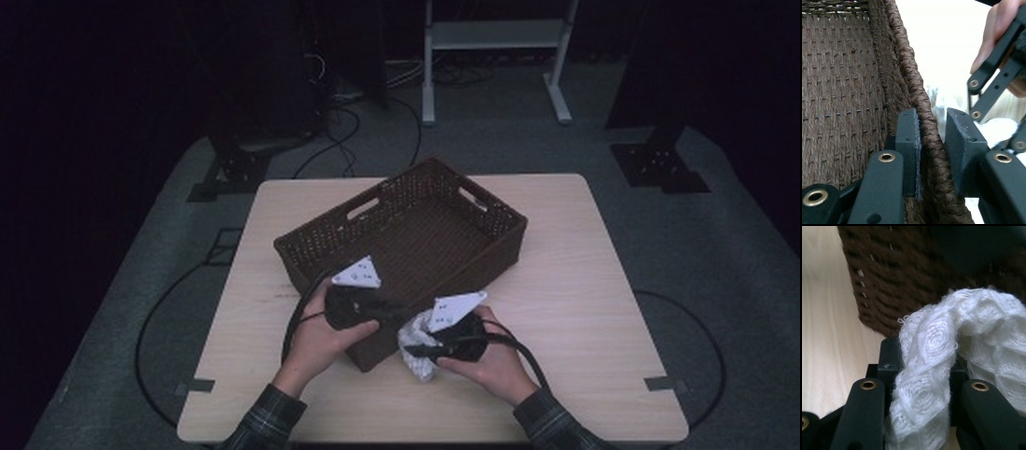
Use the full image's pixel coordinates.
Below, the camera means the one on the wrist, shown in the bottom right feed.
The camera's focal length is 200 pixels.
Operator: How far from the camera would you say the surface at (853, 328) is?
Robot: 18.6 cm.
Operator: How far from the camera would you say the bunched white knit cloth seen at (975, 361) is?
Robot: 9.5 cm.
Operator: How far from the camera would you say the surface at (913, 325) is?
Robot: 8.7 cm.
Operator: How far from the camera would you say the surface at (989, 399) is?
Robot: 6.7 cm.
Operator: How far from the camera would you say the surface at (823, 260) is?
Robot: 24.0 cm.
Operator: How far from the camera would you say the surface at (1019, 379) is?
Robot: 8.6 cm.
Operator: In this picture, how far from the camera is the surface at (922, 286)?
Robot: 10.6 cm.
